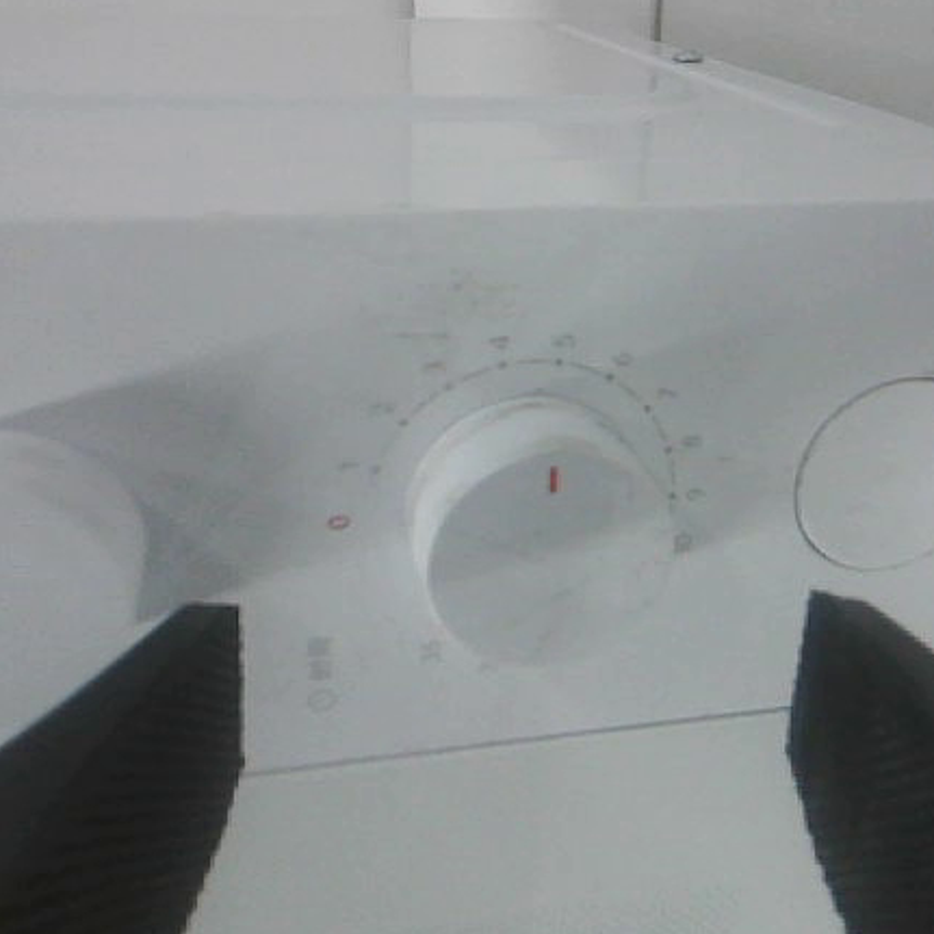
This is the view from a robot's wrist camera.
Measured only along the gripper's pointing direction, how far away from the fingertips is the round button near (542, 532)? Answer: That'd be 0.03 m.
